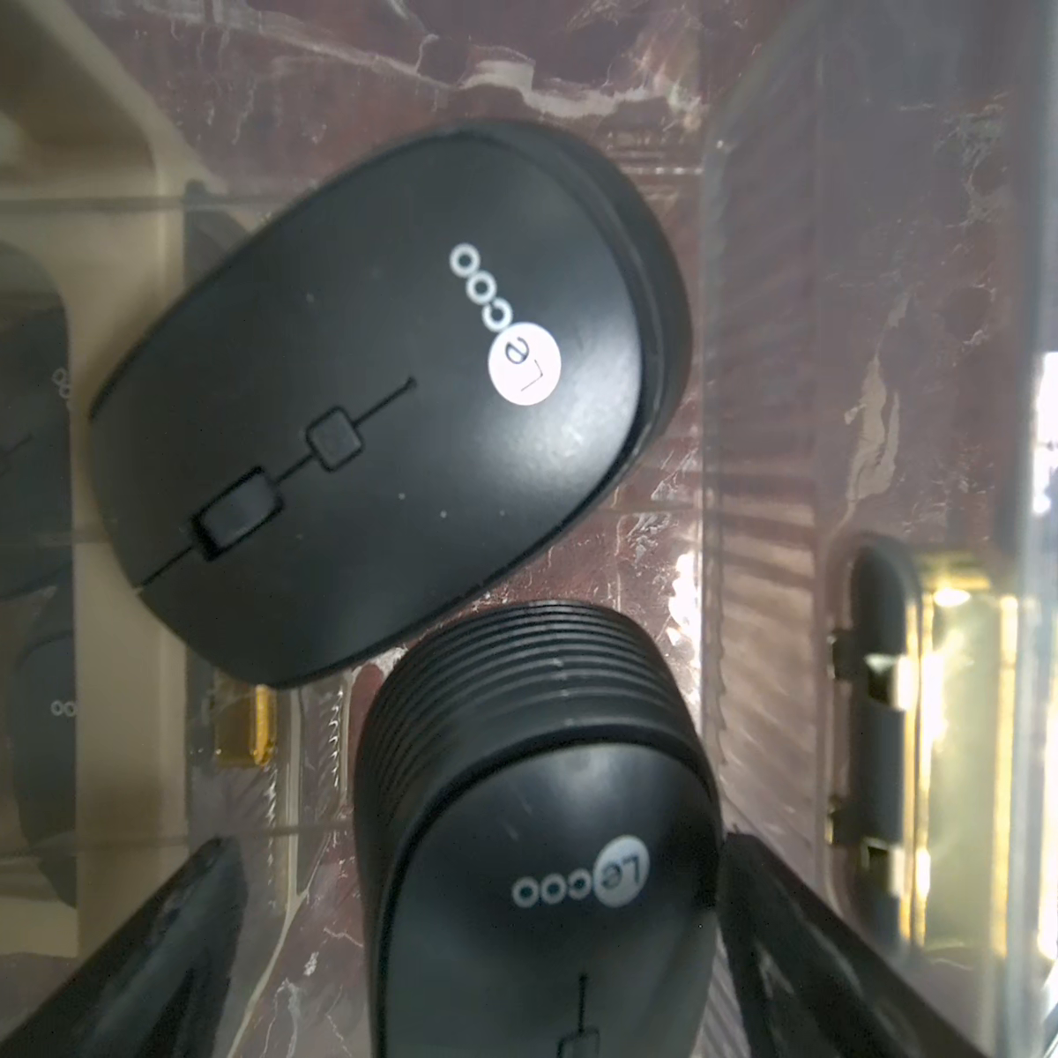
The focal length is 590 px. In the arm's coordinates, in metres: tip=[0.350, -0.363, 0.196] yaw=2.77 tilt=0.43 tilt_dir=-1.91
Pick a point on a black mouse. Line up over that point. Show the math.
Black mouse: at (412, 380)
Spot straight below the gripper: (478, 861)
Error right in the picture ~ -0.009 m
Error up in the picture ~ 0.070 m
Picture right, in the arm's axes = (cos(yaw), sin(yaw)) = (cos(2.77), sin(2.77)) = (-0.932, 0.363)
Picture up, in the arm's axes = (-sin(yaw), cos(yaw)) = (-0.363, -0.932)
Move = error right * picture right + error up * picture up = -0.009 * (-0.932, 0.363) + 0.070 * (-0.363, -0.932) = (-0.017, -0.069) m
Goal = tip + move = (0.350, -0.363) + (-0.017, -0.069) = (0.333, -0.432) m
Distance to move = sqrt((-0.017)**2 + (-0.069)**2) = 0.071 m
Lined up before the move (within 0.02 m)? 0.071 >= 0.02, so no
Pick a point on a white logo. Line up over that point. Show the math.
White logo: at (617, 879)
Spot straight below the gripper: (478, 861)
Error right in the picture ~ 0.021 m
Error up in the picture ~ -0.001 m
Picture right, in the arm's axes = (cos(yaw), sin(yaw)) = (cos(2.77), sin(2.77)) = (-0.932, 0.363)
Picture up, in the arm's axes = (-sin(yaw), cos(yaw)) = (-0.363, -0.932)
Move = error right * picture right + error up * picture up = 0.021 * (-0.932, 0.363) + (-0.001) * (-0.363, -0.932) = (-0.019, 0.009) m
Goal = tip + move = (0.350, -0.363) + (-0.019, 0.009) = (0.331, -0.354) m
Distance to move = sqrt((-0.019)**2 + 0.009**2) = 0.021 m
Lined up before the move (within 0.02 m)? 0.021 >= 0.02, so no
